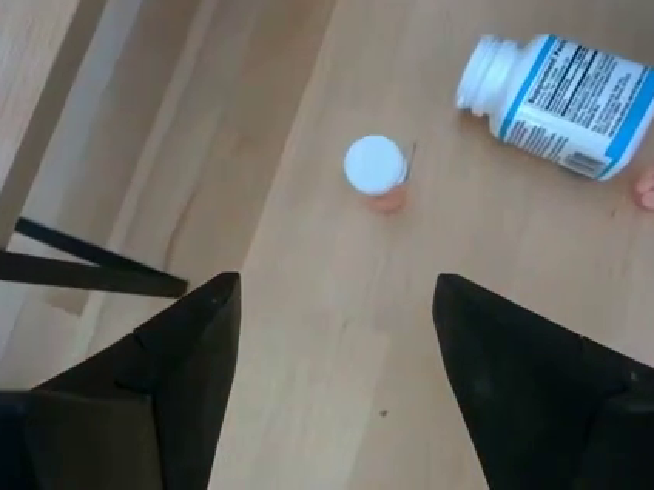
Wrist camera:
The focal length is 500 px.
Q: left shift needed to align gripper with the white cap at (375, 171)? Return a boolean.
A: False
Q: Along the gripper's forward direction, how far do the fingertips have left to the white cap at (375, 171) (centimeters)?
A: 11.7
